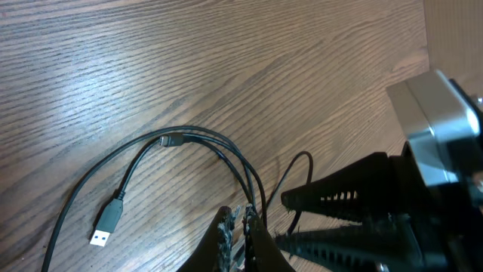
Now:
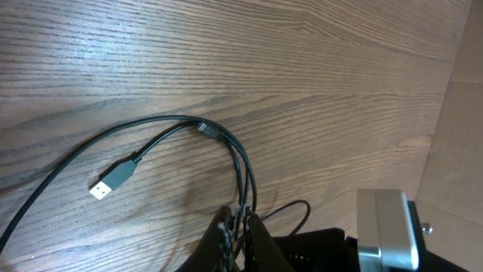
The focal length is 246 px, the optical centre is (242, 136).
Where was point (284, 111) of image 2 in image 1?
[253, 85]
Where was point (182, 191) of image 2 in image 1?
[182, 200]
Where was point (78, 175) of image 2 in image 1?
[72, 225]
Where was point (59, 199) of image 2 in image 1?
[66, 253]
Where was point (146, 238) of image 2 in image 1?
[167, 256]
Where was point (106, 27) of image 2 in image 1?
[33, 80]
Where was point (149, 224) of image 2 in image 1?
[164, 242]
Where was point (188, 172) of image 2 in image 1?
[180, 181]
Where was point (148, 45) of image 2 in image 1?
[84, 80]
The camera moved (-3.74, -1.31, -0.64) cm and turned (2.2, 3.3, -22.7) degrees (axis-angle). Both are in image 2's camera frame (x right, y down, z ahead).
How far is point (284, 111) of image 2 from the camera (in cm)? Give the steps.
In image 1: (253, 85)
Lens distortion: small
Corrected for the turn = (253, 85) rotated by (-2.2, -3.3, 22.7) degrees = (256, 100)
Parallax in x = 256 - 284 = -28 px
Pixels from centre = 256 - 242 = 14 px
Depth = (focal length * move right - pixels from centre * move ahead) / parallax = (246 * (-3.74) - 14 * (-0.64)) / (-28) = (-920.04 - (-8.96)) / (-28) = -911.08 / (-28) = 32.5 cm
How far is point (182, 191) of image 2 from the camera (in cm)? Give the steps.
In image 1: (182, 200)
Lens distortion: small
Corrected for the turn = (182, 200) rotated by (-2.2, -3.3, 22.7) degrees = (144, 179)
Parallax in x = 144 - 182 = -38 px
Pixels from centre = 144 - 242 = -98 px
Depth = (focal length * move right - pixels from centre * move ahead) / parallax = (246 * (-3.74) - (-98) * (-0.64)) / (-38) = (-920.04 - 62.72) / (-38) = -982.76 / (-38) = 25.9 cm
